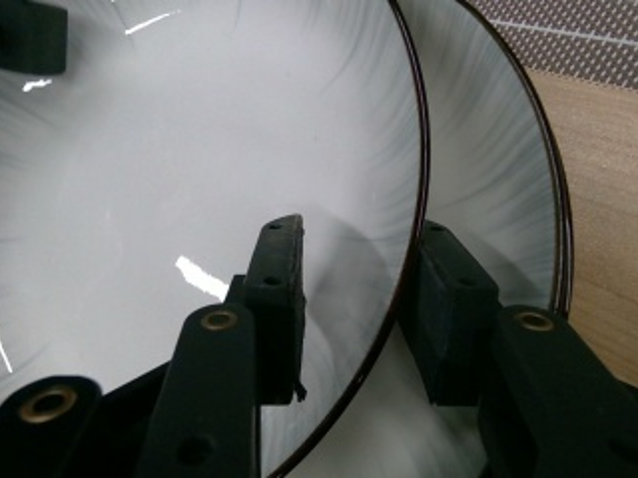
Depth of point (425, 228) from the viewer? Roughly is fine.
About 4 inches
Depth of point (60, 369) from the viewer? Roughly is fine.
About 6 inches
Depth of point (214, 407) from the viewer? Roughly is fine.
About 2 inches
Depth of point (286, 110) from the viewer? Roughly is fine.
About 5 inches
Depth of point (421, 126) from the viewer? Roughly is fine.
About 4 inches
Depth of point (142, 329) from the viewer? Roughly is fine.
About 6 inches
